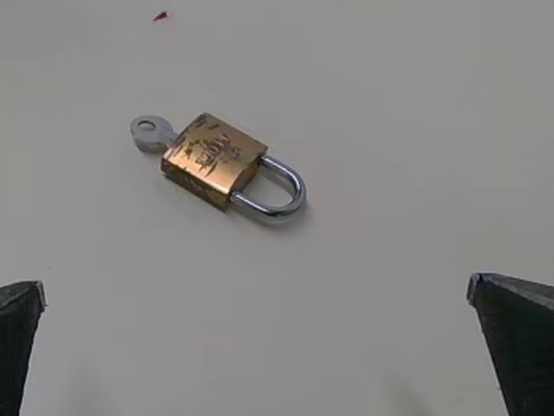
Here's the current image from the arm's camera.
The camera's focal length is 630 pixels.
Looking through the camera, the surface at x=134, y=180 is about 188 millimetres away.
In the comparison between the surface at x=16, y=413 and the surface at x=156, y=26, the closer to the camera is the surface at x=16, y=413.
The depth at the surface at x=224, y=134 is 186 millimetres.
